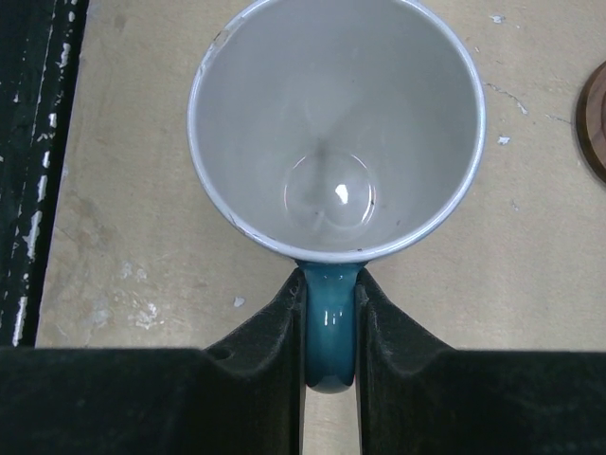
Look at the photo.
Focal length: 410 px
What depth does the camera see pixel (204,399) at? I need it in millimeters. 37 millimeters.
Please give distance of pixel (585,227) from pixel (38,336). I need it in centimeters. They're about 28.6 centimeters apart.
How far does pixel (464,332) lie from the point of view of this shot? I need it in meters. It's roughly 0.204 meters from the lens.
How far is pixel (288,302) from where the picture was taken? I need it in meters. Pixel (288,302) sits about 0.107 meters away.
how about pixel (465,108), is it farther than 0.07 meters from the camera yes
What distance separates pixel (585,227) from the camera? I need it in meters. Looks like 0.209 meters.
